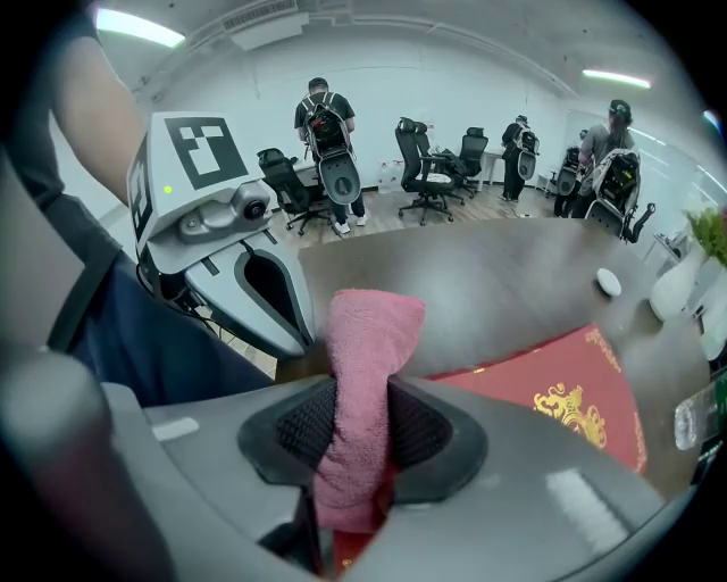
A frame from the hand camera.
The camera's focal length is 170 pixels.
Question: How far back from the lens is the folded pink cloth at [372, 335]?
[1] 4.2 in
[2] 2.0 in
Answer: 1

Question: What depth does the camera see point [401, 199] at?
[1] 11.2 in
[2] 92.9 in
[3] 45.9 in
[4] 22.6 in
Answer: 2

Question: Does the camera see point [442, 259] from a shorter distance than point [315, 237]?
[1] Yes
[2] No
Answer: 1

Question: how far between point [315, 237] and the folded pink cloth at [372, 335]
[1] 79.5 in
[2] 31.9 in
[3] 50.4 in
Answer: 1

Question: Which is further into the scene, point [391, 136] or point [384, 246]?
[1] point [384, 246]
[2] point [391, 136]
Answer: 2

Question: What's the z-distance of point [424, 447] from the camera?
[1] 7.9 in
[2] 4.4 in
[3] 1.4 in
[4] 2.4 in
Answer: 4

Question: Find the distance between point [391, 136] and point [343, 413].
[1] 201.5 in
[2] 127.6 in
Answer: 2

